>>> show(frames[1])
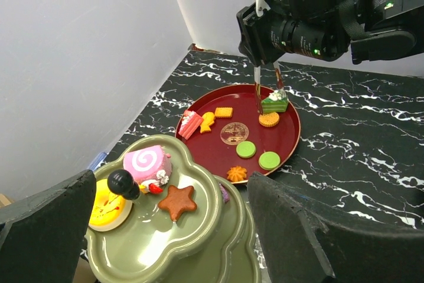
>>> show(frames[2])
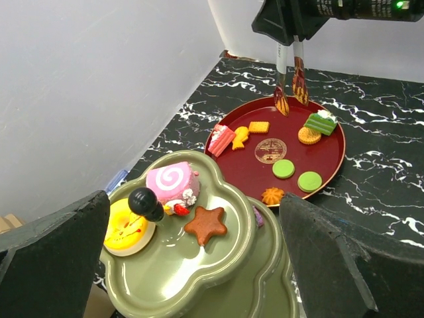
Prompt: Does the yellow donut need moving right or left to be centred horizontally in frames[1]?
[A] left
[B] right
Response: B

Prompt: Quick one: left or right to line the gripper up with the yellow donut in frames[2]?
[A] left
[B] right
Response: A

